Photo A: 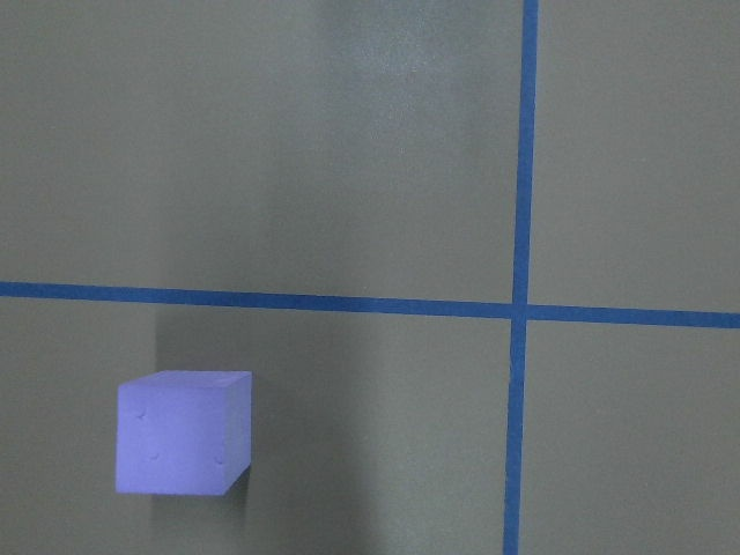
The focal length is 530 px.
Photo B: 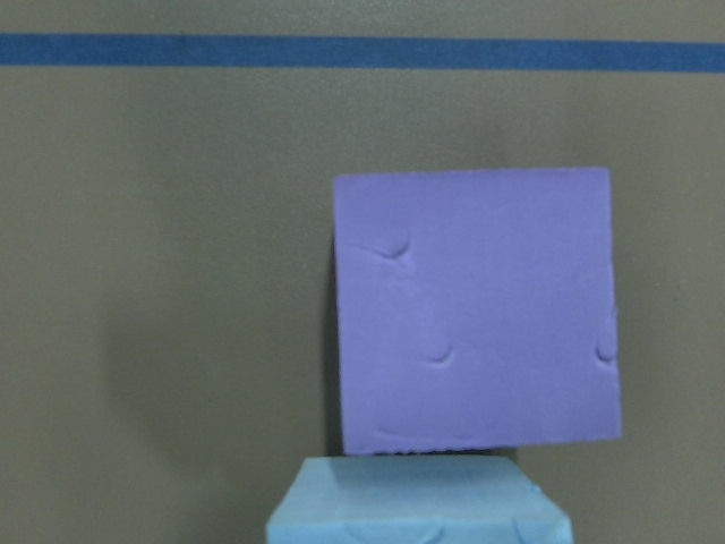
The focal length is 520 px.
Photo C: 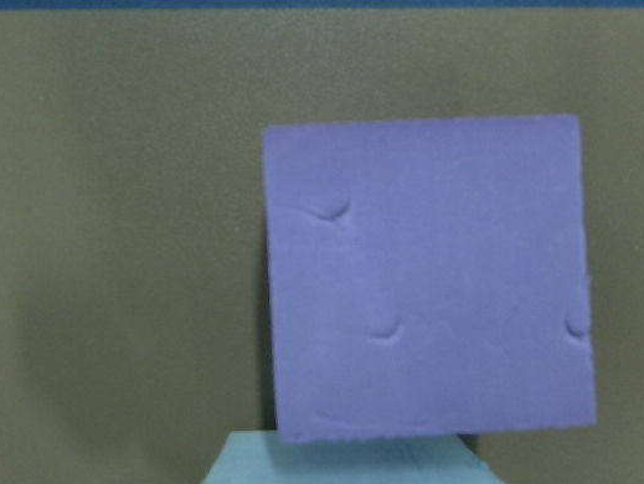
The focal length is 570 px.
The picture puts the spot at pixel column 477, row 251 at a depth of eleven centimetres.
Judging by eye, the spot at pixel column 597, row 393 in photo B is eleven centimetres from the camera.
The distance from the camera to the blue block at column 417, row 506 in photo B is eleven centimetres.
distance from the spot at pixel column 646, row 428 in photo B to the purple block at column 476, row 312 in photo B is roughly eleven centimetres
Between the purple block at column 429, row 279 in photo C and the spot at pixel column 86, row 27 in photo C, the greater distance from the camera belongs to the spot at pixel column 86, row 27 in photo C.
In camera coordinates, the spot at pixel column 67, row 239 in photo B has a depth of sixteen centimetres.
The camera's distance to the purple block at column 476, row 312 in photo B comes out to ten centimetres.
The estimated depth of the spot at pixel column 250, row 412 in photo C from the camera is seventeen centimetres.
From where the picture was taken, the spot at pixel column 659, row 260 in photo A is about thirty-five centimetres away.
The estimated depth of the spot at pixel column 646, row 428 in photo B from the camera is seventeen centimetres.
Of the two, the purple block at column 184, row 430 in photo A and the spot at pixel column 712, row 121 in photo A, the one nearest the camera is the purple block at column 184, row 430 in photo A.
